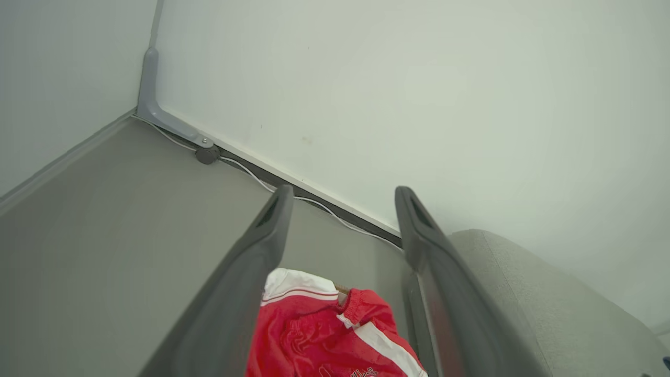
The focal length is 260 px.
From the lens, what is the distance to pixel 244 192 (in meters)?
0.66

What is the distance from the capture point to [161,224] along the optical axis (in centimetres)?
49.8

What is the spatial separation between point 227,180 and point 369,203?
16.12 inches

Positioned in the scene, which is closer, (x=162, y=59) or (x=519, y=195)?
(x=162, y=59)

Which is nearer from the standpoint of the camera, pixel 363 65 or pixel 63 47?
pixel 63 47

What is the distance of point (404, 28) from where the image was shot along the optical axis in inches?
19.28

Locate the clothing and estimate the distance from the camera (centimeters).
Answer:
[324,335], 45.6 centimeters

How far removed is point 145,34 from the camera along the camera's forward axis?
1.543 feet

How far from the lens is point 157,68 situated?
1.754 feet

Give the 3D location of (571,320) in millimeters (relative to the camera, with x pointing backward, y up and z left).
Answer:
(-464, -268, -458)

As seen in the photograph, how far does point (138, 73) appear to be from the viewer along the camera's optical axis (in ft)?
1.68

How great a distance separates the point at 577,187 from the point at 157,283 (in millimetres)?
1023

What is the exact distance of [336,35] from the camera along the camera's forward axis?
0.50m

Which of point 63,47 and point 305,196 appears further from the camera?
point 305,196

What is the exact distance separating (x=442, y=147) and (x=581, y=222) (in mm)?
537

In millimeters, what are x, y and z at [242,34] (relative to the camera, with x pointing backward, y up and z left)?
(-506, 297, 184)

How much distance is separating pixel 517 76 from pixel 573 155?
29.1 cm

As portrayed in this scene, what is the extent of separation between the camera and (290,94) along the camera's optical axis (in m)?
0.58
